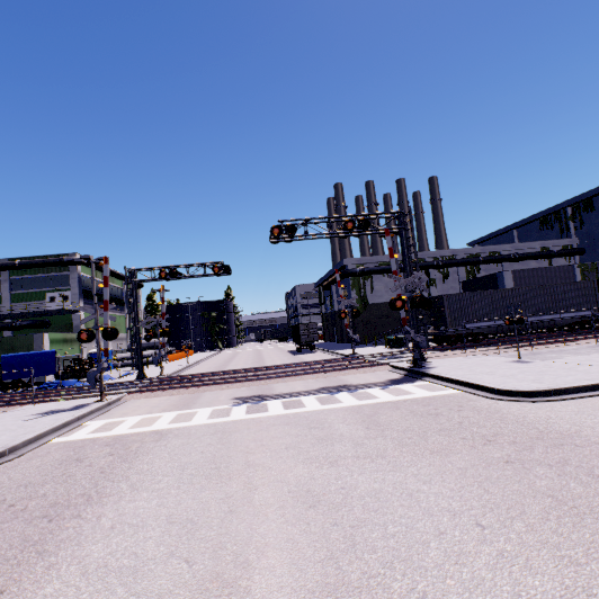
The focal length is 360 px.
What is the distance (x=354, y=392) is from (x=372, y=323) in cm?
3055

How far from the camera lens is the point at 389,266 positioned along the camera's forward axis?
44428 millimetres

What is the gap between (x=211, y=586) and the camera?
4.09 m

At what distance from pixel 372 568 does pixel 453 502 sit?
201 cm

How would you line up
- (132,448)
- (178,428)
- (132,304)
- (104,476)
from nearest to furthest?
(104,476), (132,448), (178,428), (132,304)

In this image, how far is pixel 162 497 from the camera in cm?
660

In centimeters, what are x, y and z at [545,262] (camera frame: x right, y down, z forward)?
(3177, -462, 4835)

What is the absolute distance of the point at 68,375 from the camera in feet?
116

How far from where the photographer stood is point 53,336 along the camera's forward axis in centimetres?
3695

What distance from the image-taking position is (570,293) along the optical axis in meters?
28.8

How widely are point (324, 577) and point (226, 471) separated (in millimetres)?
4016

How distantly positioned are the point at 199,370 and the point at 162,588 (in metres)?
30.4

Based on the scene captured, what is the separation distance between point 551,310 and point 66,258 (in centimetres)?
4935

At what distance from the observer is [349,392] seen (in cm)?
1537

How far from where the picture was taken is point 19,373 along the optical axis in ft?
87.9

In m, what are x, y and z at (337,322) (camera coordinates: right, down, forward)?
(5.54, 3.58, 54.24)

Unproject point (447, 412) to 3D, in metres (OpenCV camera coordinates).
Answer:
(4.33, 3.35, 10.72)

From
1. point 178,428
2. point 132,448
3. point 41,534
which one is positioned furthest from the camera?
point 178,428

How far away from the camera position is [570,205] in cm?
4851

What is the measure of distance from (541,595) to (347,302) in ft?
92.1

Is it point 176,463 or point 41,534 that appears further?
point 176,463

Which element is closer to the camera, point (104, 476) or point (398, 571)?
point (398, 571)

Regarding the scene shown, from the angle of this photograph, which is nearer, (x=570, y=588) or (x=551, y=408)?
(x=570, y=588)
